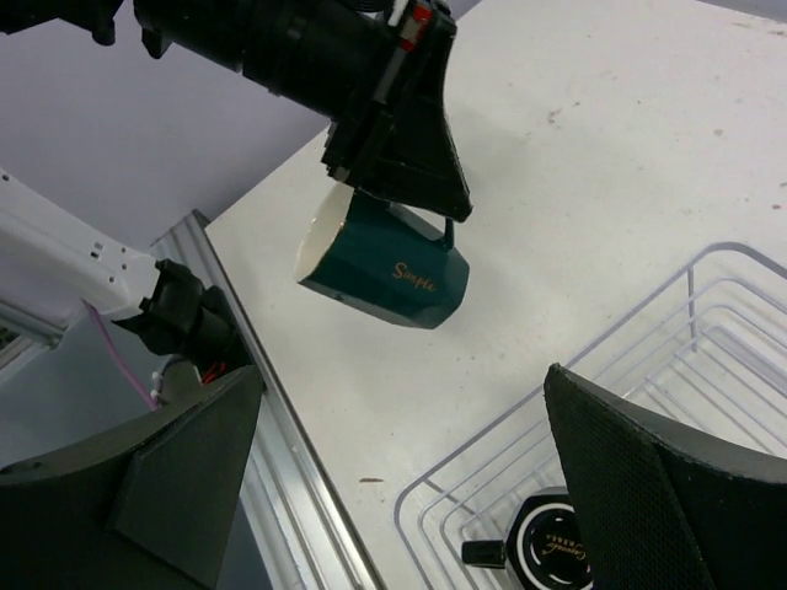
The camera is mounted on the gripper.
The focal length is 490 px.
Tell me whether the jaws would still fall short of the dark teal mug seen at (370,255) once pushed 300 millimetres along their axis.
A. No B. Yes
A
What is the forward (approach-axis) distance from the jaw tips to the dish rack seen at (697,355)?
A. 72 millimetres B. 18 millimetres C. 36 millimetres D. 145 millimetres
D
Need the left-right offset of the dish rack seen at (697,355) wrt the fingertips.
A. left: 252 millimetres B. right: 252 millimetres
B
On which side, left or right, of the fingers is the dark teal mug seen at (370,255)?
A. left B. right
A
